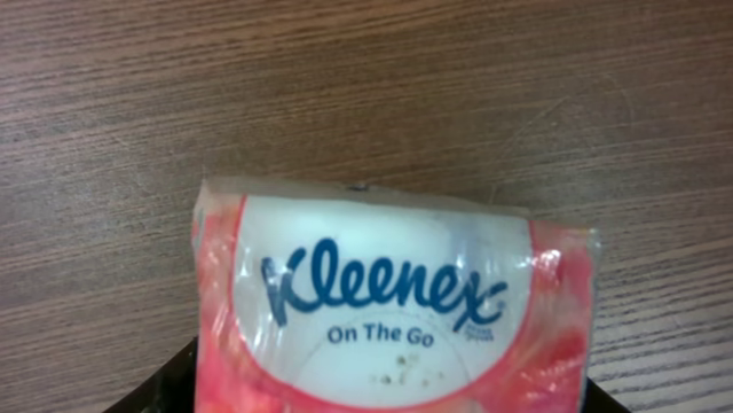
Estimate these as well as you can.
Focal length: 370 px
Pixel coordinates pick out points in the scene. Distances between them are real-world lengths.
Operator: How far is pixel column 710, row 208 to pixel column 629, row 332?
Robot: About 6.9 centimeters, straight-line.
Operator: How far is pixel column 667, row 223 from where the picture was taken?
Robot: 17.0 centimeters or so.
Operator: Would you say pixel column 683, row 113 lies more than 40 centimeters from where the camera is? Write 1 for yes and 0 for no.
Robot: 0
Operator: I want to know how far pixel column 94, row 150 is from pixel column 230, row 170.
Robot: My estimate is 5.4 centimeters.
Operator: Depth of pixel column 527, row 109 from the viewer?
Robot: It's roughly 16.1 centimeters from the lens.
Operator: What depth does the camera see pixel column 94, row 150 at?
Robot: It's 14.8 centimeters away.
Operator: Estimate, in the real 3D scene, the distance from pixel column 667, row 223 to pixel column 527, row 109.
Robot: Best guess: 8.6 centimeters.
